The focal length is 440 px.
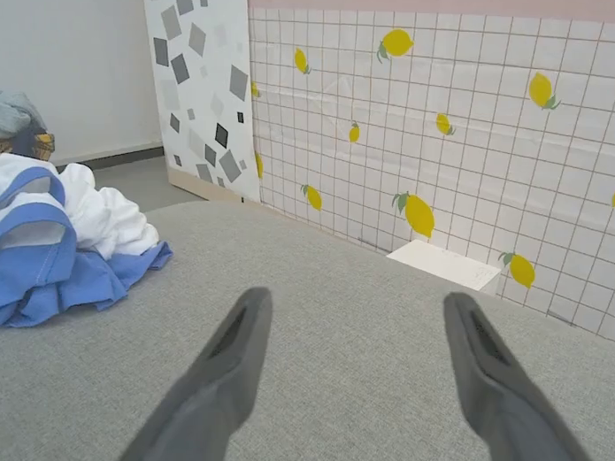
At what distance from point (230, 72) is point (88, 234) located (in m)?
1.00

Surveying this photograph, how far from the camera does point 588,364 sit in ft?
1.01

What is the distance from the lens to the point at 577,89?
698mm

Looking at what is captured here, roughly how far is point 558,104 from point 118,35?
1.67 m

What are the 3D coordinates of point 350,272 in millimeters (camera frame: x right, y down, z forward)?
(45, 43, 445)

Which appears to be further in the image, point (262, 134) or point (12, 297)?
point (262, 134)

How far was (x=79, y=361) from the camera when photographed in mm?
324

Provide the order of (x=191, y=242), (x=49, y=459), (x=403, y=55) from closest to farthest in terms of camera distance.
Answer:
1. (x=49, y=459)
2. (x=191, y=242)
3. (x=403, y=55)

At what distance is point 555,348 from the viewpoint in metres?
0.33

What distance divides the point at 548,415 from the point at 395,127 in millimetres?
949

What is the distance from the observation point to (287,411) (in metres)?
0.27

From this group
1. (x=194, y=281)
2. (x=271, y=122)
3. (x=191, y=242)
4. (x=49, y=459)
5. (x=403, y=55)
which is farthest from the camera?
(x=271, y=122)

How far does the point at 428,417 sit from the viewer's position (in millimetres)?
261

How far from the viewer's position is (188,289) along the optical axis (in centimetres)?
40.6

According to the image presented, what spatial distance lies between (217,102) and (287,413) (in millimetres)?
1234

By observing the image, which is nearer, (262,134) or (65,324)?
(65,324)

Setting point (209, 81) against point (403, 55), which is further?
point (209, 81)

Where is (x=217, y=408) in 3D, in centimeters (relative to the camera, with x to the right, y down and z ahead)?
(-1.6, 3.1, 7.5)

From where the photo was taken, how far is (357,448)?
242mm

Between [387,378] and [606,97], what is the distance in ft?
2.14

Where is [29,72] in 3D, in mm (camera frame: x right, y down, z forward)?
(-991, -564, 1641)

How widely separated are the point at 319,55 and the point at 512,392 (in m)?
1.07

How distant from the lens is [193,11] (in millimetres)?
1312
